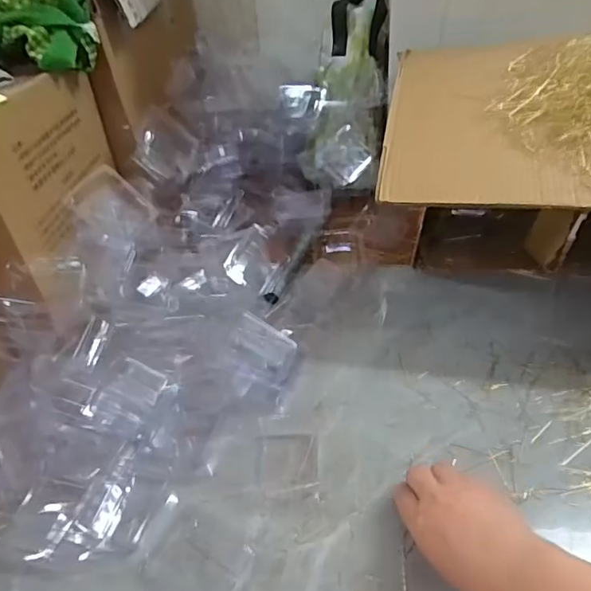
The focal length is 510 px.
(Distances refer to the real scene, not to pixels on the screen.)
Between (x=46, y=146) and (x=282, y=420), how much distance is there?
16.38 inches

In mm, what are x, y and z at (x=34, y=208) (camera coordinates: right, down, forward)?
(-287, -95, 584)

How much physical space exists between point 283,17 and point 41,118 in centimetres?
55.0

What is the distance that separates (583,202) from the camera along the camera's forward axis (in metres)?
0.490

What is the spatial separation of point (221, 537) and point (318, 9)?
90.3 centimetres

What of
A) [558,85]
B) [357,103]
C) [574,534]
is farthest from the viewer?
[357,103]

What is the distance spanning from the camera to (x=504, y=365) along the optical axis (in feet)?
1.866

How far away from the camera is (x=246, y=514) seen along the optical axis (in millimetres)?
446

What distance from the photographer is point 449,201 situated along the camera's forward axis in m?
0.527

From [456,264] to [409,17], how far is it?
0.403 metres

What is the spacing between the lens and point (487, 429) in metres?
0.503

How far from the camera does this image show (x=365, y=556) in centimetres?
40.9

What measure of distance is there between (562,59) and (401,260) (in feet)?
1.047

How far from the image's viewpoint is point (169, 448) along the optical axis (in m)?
0.508

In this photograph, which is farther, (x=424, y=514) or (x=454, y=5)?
(x=454, y=5)

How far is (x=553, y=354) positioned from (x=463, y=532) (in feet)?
1.040

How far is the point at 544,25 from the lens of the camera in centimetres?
76.1

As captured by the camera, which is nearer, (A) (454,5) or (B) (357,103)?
(A) (454,5)

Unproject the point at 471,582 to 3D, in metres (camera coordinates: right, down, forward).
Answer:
(0.117, 0.192, 0.323)

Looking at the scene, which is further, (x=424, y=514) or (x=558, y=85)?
(x=558, y=85)

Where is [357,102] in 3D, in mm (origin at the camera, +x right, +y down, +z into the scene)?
(107, -330, 891)

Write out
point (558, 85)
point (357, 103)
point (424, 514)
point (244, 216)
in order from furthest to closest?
point (357, 103) → point (244, 216) → point (558, 85) → point (424, 514)

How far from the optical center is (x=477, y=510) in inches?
13.89
